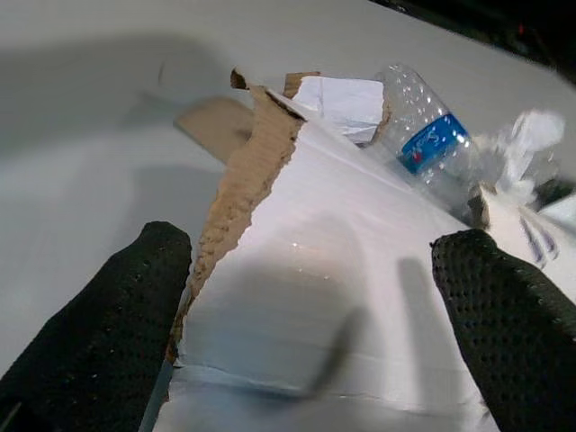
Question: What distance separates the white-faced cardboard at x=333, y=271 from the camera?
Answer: 11.4 cm

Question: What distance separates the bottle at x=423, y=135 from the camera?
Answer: 28.7 cm

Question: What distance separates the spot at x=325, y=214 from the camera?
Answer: 12.1 cm

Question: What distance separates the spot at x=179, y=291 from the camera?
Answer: 8.9 cm

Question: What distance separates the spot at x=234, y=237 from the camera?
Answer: 9.6 cm

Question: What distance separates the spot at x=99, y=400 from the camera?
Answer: 5.9 cm

